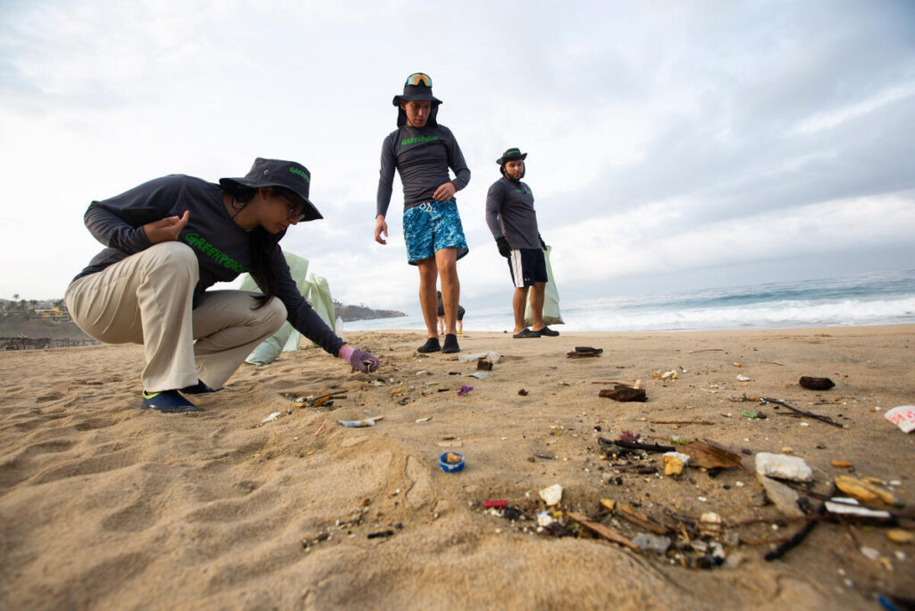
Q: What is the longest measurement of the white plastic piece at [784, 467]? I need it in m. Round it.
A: 0.1 metres.
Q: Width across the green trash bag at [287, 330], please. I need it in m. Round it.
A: 0.4 metres.
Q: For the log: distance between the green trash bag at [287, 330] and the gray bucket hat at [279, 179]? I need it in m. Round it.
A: 1.4 metres.
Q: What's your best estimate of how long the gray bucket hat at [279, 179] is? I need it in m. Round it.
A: 0.3 metres.
